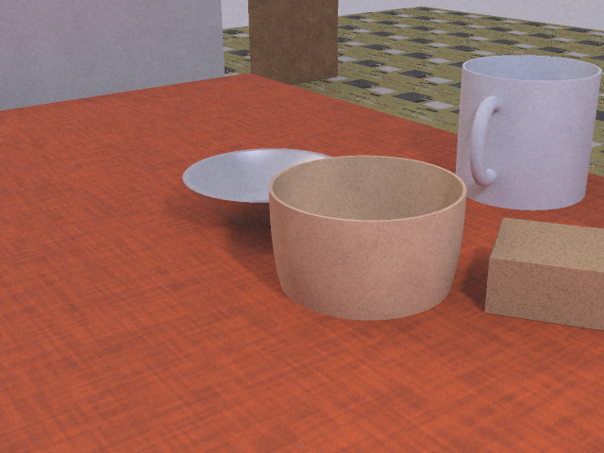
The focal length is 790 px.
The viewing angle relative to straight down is 68°.
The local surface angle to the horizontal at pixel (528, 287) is 90°.
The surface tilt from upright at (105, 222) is 90°.
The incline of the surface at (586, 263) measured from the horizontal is 1°.
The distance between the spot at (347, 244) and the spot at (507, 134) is 7.9in.
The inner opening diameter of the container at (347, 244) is 4.1in.
